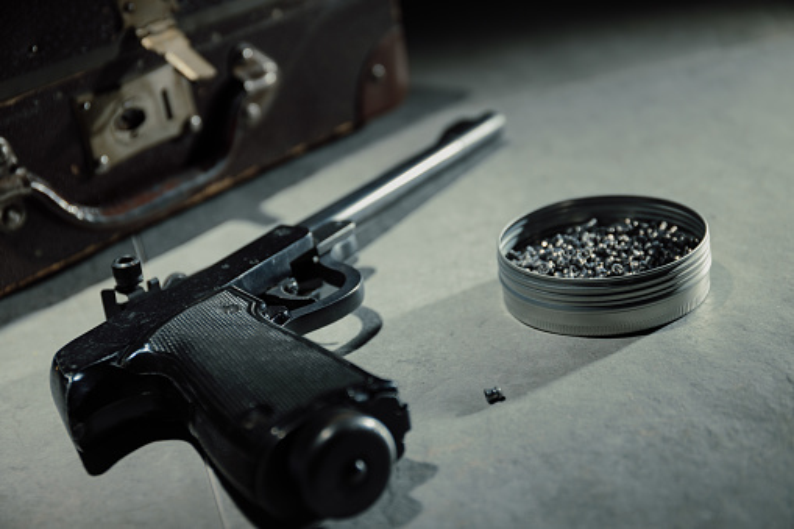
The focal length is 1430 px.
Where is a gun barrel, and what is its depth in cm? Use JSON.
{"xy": [411, 172], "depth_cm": 55.5}
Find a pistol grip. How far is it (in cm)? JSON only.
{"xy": [275, 408], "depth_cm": 37.9}
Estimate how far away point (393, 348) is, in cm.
46.1
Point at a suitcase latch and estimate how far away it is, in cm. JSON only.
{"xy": [136, 116], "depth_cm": 54.3}
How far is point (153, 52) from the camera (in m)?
0.538
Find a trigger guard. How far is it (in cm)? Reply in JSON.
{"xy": [333, 300], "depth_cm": 44.2}
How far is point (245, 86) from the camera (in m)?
0.564
